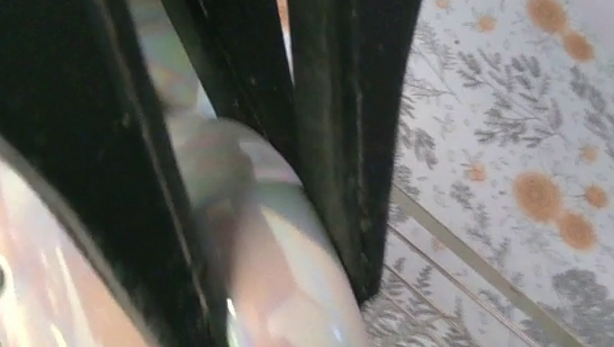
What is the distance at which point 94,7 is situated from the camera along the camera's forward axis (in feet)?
0.14

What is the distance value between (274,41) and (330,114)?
31mm

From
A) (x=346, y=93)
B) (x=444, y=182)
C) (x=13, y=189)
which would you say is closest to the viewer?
(x=346, y=93)

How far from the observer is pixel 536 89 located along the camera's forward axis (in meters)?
0.46

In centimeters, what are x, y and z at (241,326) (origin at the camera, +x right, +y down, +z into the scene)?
(-0.8, 1.8, 6.6)

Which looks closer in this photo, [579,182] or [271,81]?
[271,81]

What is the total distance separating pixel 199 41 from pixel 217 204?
0.03 metres

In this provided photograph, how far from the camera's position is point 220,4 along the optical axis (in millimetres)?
90

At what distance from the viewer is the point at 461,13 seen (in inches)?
18.67

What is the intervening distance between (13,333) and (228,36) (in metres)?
0.06

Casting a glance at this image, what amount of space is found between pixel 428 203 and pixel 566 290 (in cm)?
12.0

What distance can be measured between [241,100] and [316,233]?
0.087 ft

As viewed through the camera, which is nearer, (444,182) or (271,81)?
(271,81)

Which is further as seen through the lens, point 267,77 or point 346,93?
point 267,77

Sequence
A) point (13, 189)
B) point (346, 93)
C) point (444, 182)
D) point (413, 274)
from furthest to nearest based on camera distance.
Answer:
point (444, 182)
point (413, 274)
point (13, 189)
point (346, 93)

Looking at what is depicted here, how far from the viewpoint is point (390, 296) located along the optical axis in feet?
1.19

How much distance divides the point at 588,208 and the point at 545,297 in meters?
0.09

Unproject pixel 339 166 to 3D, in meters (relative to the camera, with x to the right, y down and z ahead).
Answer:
(0.004, -0.001, 0.068)

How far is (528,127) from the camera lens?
441 millimetres

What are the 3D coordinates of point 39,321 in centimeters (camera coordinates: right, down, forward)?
(-4.4, 2.5, 9.5)

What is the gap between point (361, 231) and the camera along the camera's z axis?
0.232 ft

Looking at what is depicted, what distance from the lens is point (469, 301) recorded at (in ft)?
1.22

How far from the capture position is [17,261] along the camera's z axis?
0.09 metres
